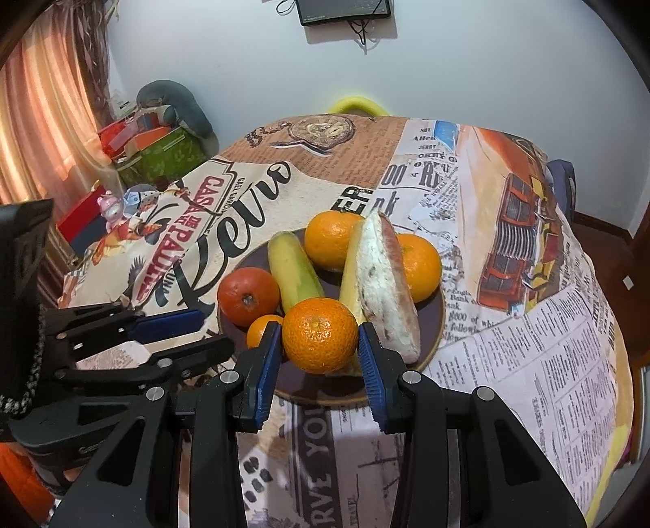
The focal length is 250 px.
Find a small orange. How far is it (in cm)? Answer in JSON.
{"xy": [319, 329], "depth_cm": 10.6}
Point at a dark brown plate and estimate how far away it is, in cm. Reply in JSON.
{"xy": [296, 386], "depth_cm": 15.5}
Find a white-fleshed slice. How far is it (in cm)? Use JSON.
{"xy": [386, 303], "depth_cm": 13.1}
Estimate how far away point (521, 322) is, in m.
0.166
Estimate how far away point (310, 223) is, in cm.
22.7
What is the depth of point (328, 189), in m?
0.353
